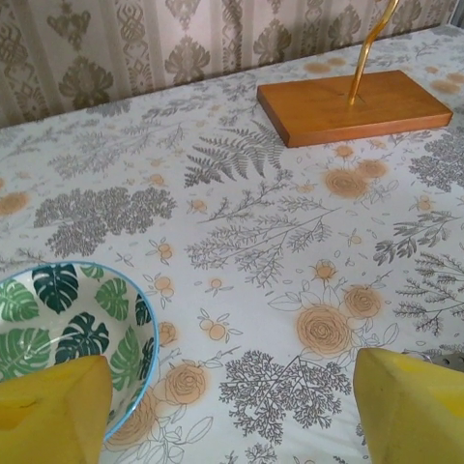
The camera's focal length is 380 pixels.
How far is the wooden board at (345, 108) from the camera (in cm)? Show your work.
True size: about 21.4 cm
Edges: (269, 117), (435, 98)
Apparent size = sqrt((435 - 269)^2 + (117 - 98)^2) = 167 px
Depth = focal length * true size / apparent size = 380 * 21.4 / 167 = 48.7 cm
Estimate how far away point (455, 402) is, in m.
0.072
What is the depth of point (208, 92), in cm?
51.4
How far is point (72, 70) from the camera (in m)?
0.462
